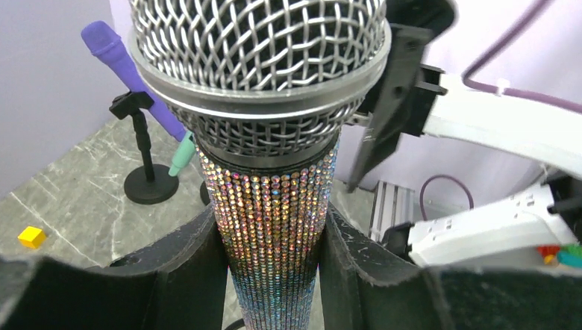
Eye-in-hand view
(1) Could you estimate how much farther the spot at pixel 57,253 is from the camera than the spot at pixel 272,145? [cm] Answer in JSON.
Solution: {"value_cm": 49}
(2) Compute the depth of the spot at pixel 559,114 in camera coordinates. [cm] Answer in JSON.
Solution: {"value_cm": 31}
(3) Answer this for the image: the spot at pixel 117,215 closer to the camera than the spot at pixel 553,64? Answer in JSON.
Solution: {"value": false}
